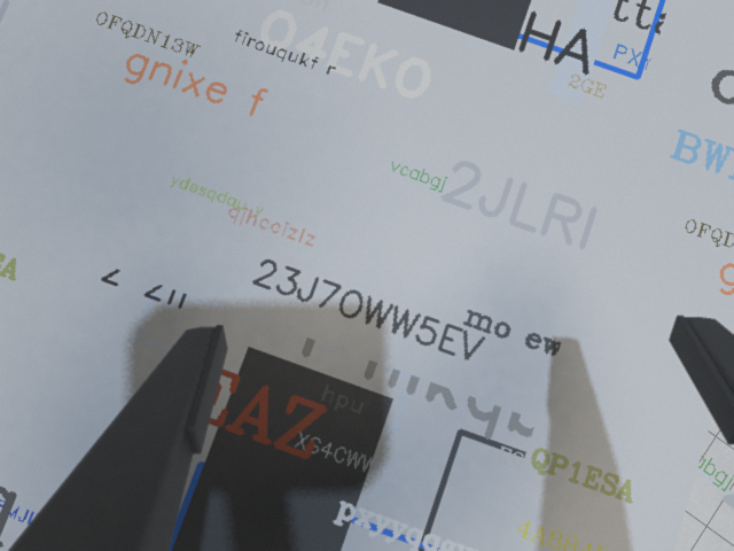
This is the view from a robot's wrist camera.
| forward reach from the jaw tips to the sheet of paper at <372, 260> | 2.0 inches |
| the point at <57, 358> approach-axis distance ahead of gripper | 1.3 inches |
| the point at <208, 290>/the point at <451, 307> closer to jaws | the point at <451, 307> |
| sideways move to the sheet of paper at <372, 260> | left 0.5 inches |
